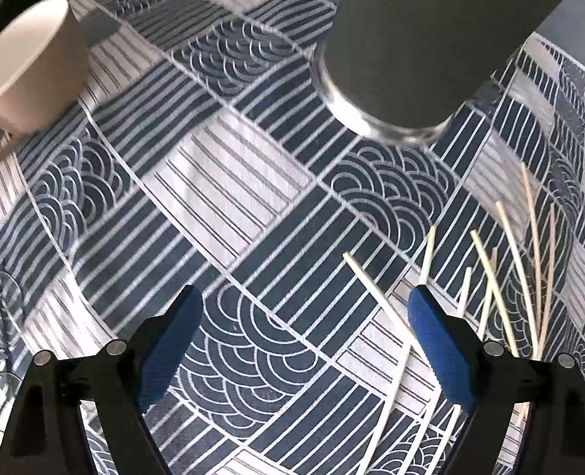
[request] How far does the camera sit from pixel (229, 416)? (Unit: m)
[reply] 0.138 metres
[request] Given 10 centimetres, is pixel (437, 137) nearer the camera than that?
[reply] no
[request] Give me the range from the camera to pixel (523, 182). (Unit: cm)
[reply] 18.8 centimetres
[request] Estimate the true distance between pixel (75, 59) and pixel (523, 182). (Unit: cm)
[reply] 36.5 centimetres
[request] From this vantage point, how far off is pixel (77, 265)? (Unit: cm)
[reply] 14.1 centimetres
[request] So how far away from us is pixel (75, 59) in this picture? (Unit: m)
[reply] 0.131 metres
